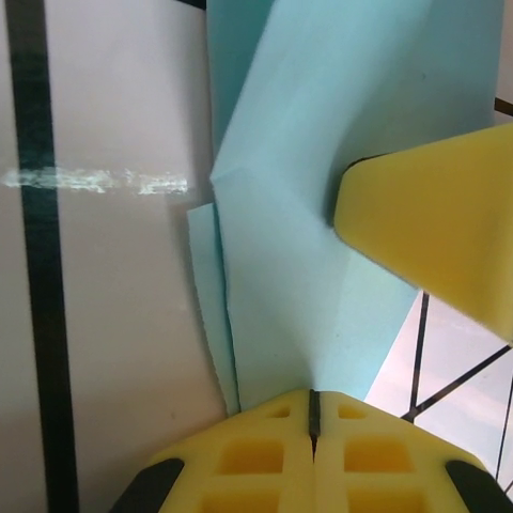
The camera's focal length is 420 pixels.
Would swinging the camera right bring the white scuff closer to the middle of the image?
No.

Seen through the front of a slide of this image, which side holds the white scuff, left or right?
Left.

